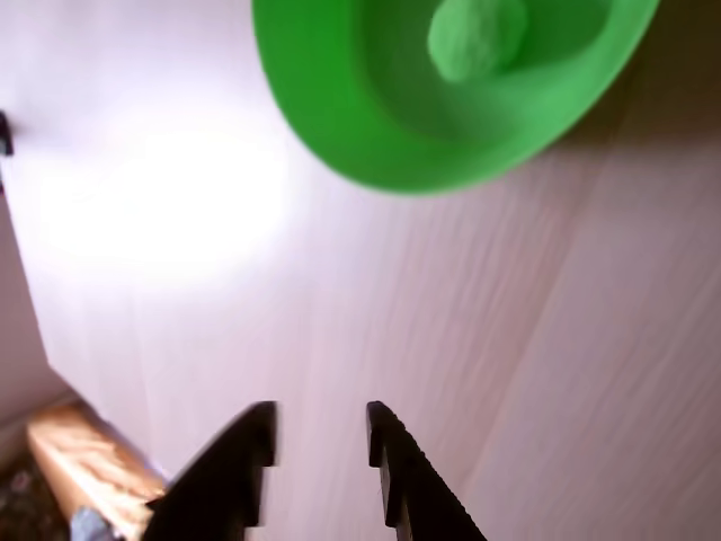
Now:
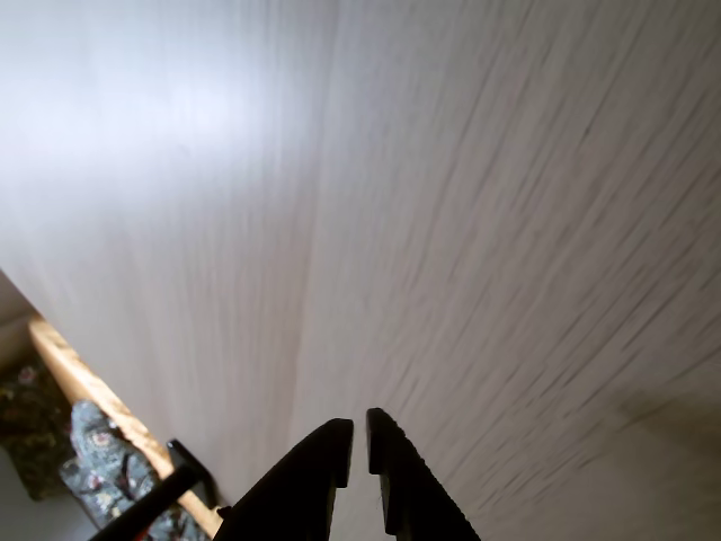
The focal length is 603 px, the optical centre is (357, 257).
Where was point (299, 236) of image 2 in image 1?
[530, 343]
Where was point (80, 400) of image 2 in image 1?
[80, 507]
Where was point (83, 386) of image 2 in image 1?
[84, 491]
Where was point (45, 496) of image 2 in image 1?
out of view
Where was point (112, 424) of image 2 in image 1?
[116, 533]
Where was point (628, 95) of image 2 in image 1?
out of view
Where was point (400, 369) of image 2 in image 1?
[625, 459]
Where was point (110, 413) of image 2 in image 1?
[114, 520]
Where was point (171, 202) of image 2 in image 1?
[366, 311]
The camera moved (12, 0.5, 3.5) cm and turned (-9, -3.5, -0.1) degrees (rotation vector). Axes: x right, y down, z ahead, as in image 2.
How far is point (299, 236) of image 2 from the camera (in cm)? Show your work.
Same point in image 1: (530, 343)
Lens distortion: small
Corrected for the turn = (530, 343) rotated by (9, 3.5, 0.1) degrees = (569, 249)
Parallax in x = 569 - 299 = 270 px
Pixels from centre = 569 - 357 = 212 px
Depth = (focal length * move right - pixels from centre * move ahead) / parallax = (603 * 12 - 212 * 3.5) / 270 = (7236 - 742) / 270 = 6494 / 270 = 24.1 cm
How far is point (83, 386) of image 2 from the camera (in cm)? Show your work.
Same point in image 1: (84, 491)
Lens distortion: small
Corrected for the turn = (84, 491) rotated by (9, 3.5, 0.1) degrees = (138, 383)
Parallax in x = 138 - 83 = 55 px
Pixels from centre = 138 - 357 = -219 px
Depth = (focal length * move right - pixels from centre * move ahead) / parallax = (603 * 12 - (-219) * 3.5) / 55 = (7236 - (-766.5)) / 55 = 8002.5 / 55 = 145.5 cm
